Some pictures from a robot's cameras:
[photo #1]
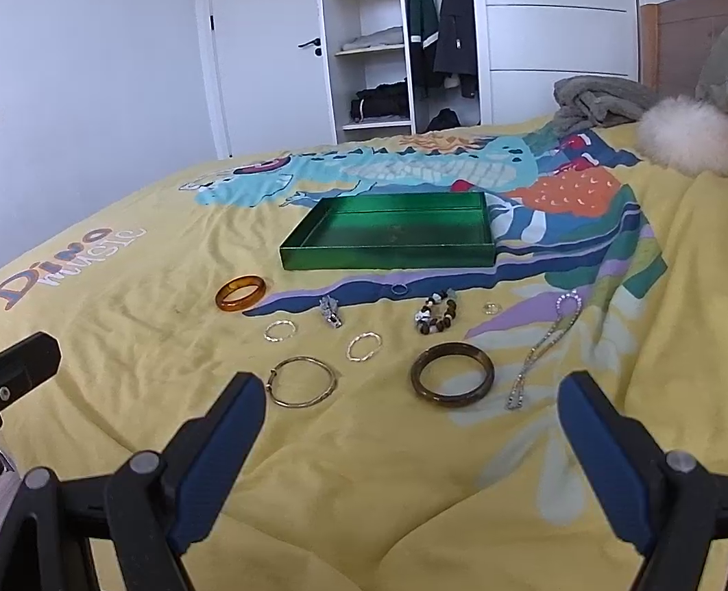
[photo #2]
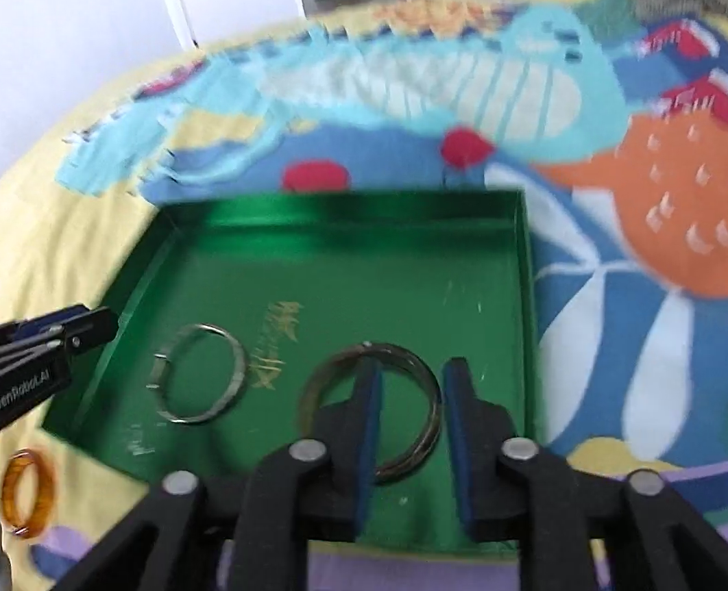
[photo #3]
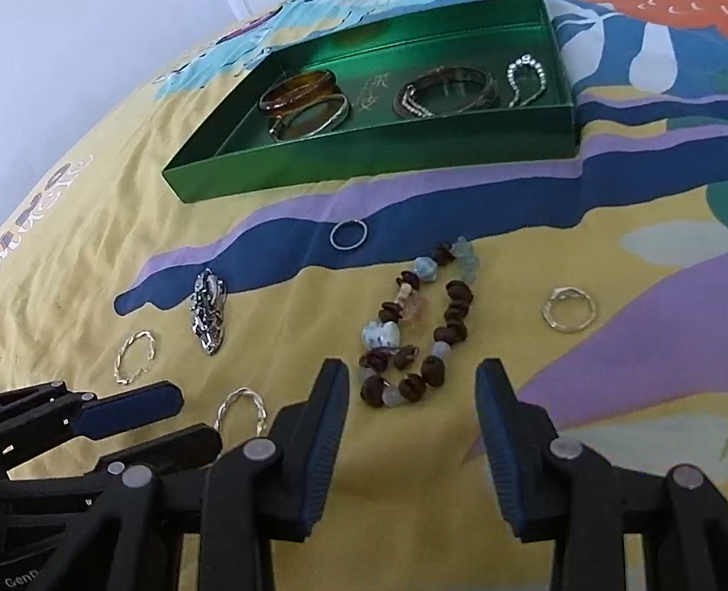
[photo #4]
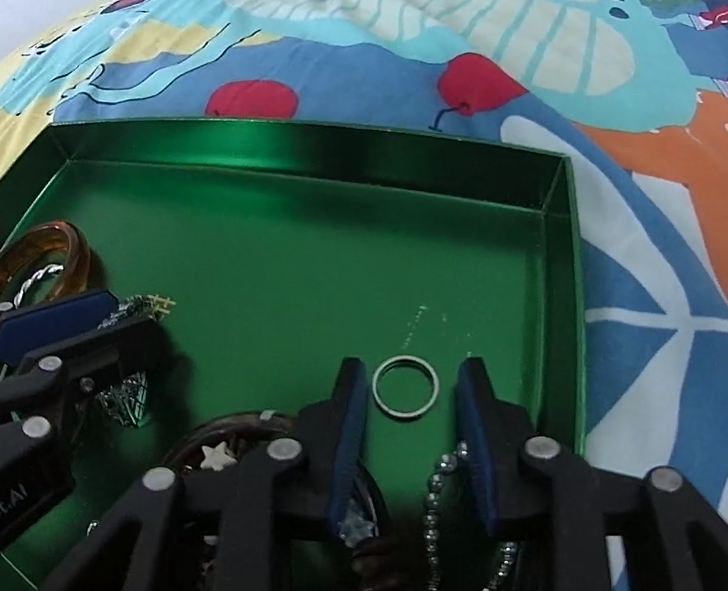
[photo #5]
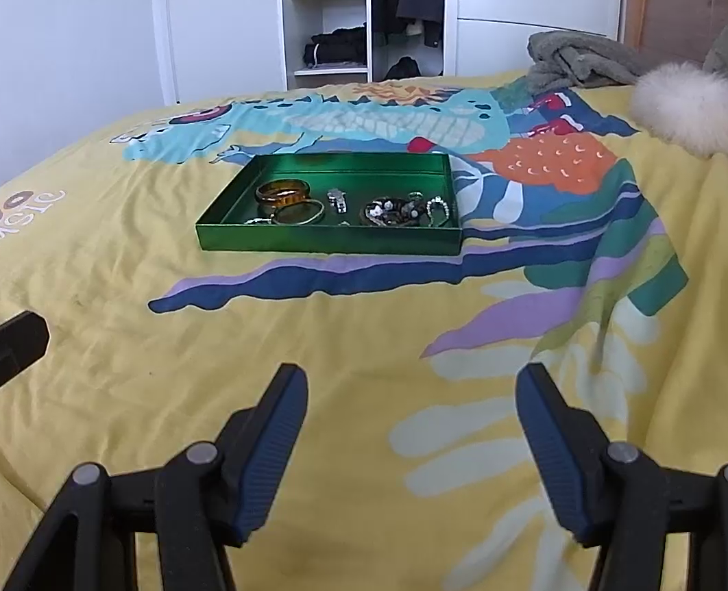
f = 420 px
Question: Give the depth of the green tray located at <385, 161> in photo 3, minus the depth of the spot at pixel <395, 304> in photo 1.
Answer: -265 mm.

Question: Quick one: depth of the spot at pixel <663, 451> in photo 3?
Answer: About 100 mm.

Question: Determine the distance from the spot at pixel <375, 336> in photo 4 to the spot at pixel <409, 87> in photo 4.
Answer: About 147 mm.

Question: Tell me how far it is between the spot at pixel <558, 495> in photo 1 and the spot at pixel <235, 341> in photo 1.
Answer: About 381 mm.

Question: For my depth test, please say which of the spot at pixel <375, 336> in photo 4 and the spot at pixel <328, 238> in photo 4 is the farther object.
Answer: The spot at pixel <328, 238> in photo 4.

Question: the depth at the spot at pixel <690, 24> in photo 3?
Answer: About 198 mm.

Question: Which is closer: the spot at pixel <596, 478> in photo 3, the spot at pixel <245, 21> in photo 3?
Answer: The spot at pixel <596, 478> in photo 3.

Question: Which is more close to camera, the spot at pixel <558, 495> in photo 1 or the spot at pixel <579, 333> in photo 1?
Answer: The spot at pixel <558, 495> in photo 1.

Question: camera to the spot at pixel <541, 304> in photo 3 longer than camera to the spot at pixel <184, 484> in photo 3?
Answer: Yes.

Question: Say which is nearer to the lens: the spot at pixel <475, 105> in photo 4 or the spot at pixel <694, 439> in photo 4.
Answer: The spot at pixel <694, 439> in photo 4.

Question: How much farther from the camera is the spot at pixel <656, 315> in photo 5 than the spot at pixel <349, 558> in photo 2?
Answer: 103 mm.

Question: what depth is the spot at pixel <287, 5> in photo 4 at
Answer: About 334 mm.

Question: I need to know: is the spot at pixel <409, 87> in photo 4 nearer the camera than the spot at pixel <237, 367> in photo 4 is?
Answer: No.

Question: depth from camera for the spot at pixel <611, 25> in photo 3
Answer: About 230 mm.

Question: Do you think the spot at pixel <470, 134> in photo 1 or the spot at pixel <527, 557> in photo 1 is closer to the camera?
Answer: The spot at pixel <527, 557> in photo 1.

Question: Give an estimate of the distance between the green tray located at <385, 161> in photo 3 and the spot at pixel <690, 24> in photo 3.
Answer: About 270 mm.

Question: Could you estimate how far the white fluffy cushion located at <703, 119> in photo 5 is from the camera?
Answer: About 360 mm.

